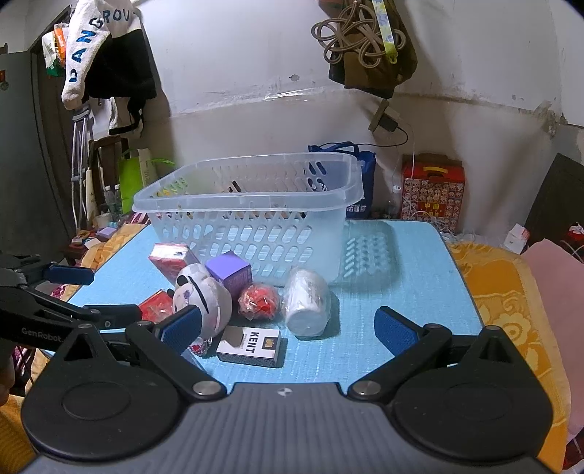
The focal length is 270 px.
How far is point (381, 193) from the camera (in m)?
1.063
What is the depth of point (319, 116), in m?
0.971
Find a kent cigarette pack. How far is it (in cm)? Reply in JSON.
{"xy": [250, 346], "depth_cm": 24.1}
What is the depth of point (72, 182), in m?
1.270
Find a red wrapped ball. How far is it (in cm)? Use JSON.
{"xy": [260, 300], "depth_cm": 27.3}
